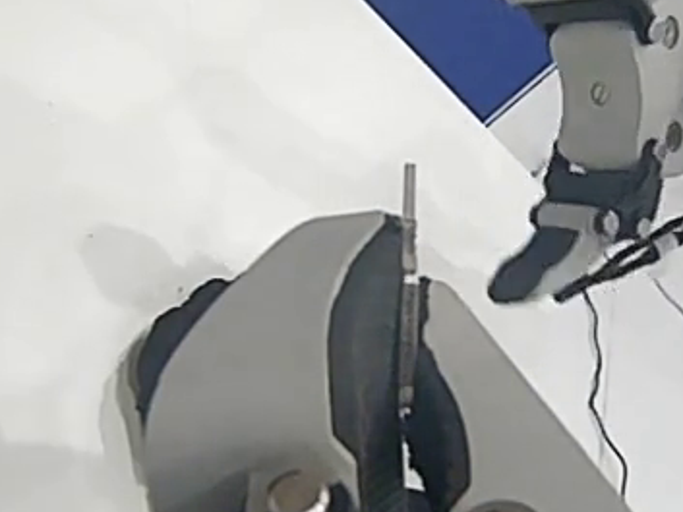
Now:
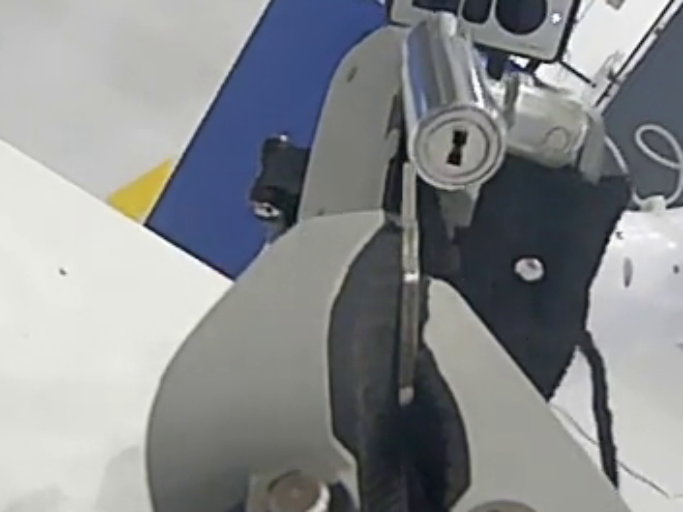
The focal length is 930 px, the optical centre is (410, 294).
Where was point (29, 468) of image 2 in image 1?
[184, 125]
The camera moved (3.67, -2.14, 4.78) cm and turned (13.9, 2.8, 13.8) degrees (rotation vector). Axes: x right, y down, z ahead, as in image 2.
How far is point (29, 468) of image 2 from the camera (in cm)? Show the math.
Match in image 1: (184, 125)
Lens distortion: small
Corrected for the turn = (184, 125) rotated by (-13.9, -2.8, -13.8) degrees = (130, 414)
Parallax in x = 130 − 29 = 101 px
Pixels from centre = 130 − 410 = -280 px
Depth = (focal length × move right − pixels from centre × move ahead) / parallax = (930 × 3.67 − (-280) × 4.78) / 101 = (3413.1 − (-1338.4)) / 101 = 4751.5 / 101 = 47.0 cm
